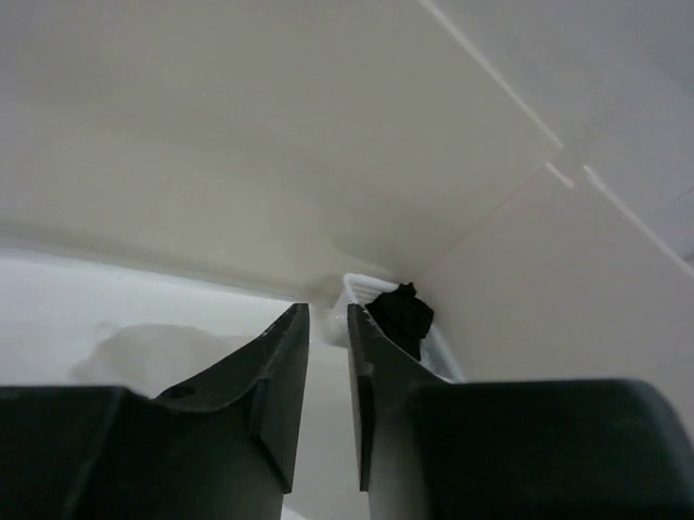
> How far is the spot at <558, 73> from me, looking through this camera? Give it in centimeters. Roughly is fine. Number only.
68
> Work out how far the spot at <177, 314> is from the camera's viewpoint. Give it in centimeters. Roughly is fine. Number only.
65
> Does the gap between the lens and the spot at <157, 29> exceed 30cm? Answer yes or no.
yes
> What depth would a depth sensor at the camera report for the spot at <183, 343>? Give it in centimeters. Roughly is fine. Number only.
62
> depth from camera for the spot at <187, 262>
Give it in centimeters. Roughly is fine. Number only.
71
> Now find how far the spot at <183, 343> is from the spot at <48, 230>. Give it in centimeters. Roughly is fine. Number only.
24
